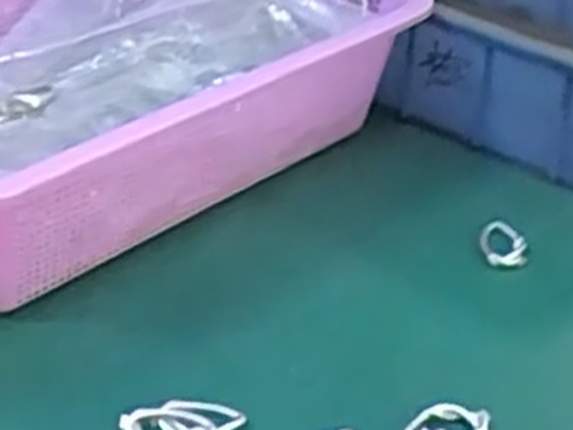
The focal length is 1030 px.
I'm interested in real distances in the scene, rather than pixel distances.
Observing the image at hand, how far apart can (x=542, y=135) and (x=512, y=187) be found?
0.097 feet

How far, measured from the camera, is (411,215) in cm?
49.6

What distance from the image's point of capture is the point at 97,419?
0.38m

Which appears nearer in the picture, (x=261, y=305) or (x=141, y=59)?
(x=261, y=305)

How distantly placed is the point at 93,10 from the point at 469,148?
0.22 metres

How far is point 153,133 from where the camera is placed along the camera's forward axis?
41.0 centimetres

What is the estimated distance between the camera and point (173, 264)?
463 millimetres

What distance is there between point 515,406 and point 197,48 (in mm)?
246

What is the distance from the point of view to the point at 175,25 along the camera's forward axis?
533mm

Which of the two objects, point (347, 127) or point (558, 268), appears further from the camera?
point (347, 127)

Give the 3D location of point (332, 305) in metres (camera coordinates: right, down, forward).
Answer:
(0.019, 0.038, 0.439)

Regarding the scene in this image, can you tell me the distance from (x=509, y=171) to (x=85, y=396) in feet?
0.85

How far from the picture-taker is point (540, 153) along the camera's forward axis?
52.7 centimetres

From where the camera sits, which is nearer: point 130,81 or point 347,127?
point 130,81

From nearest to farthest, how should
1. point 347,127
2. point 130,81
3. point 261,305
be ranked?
point 261,305 → point 130,81 → point 347,127

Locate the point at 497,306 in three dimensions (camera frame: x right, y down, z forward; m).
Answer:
(0.088, 0.038, 0.443)

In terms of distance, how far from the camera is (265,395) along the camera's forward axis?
1.294ft

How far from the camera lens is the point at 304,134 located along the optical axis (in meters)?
0.52

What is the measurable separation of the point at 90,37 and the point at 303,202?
146 mm

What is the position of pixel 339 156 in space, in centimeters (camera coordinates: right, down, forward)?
(2.8, -3.1, 55.1)

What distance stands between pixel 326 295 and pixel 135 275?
86 mm

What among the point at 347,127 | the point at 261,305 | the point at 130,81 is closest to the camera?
the point at 261,305

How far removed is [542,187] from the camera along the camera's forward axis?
526 mm
